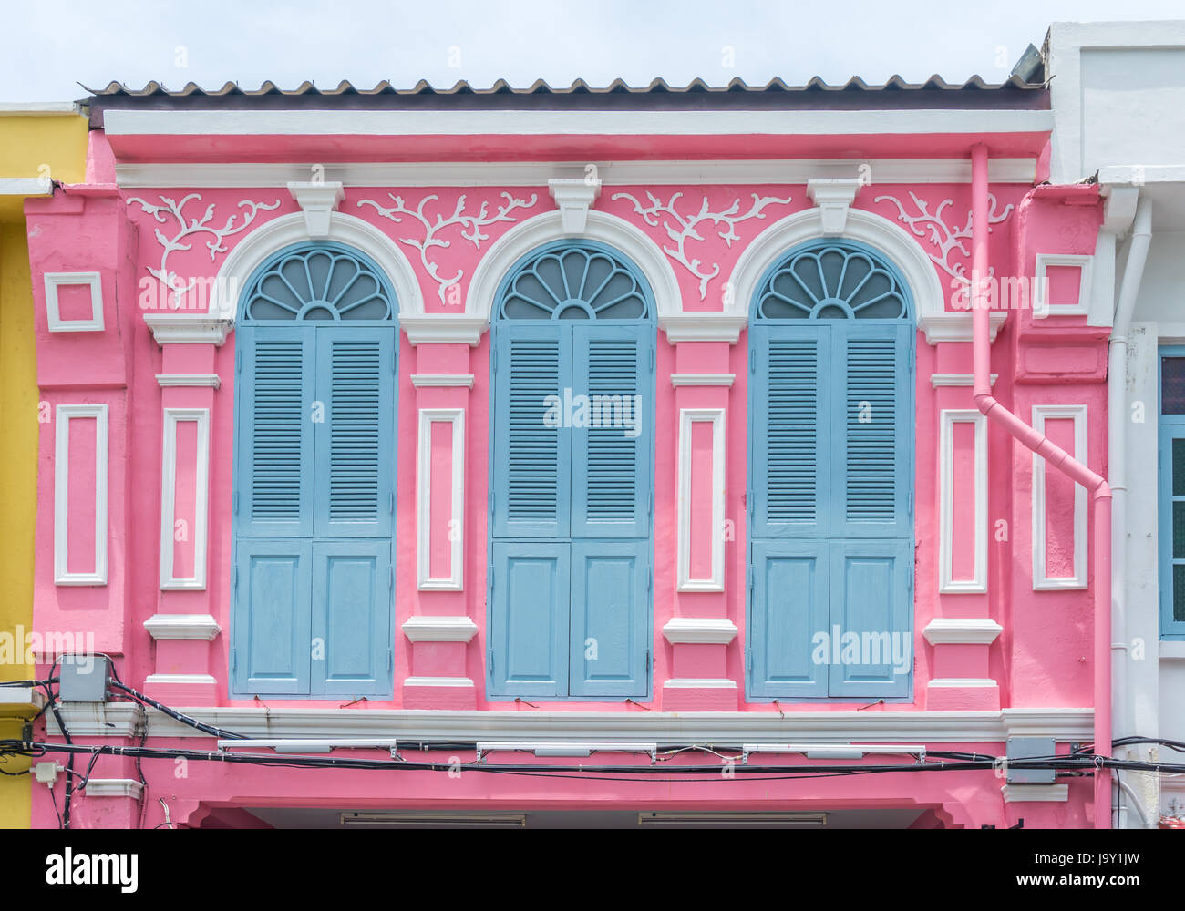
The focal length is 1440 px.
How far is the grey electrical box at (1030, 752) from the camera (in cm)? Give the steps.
Endpoints: (1006, 752), (1056, 752)
True size ≈ 29.8 cm
Apparent size = 1056 − 1006 = 50 px
Distance = focal length × true size ÷ apparent size = 1440 × 29.8 ÷ 50 = 858.2 cm
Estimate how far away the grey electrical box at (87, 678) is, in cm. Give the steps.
Endpoints: (58, 678), (109, 678)
True size ≈ 30.6 cm
Apparent size = 109 − 58 = 51 px
Distance = focal length × true size ÷ apparent size = 1440 × 30.6 ÷ 51 = 864.0 cm
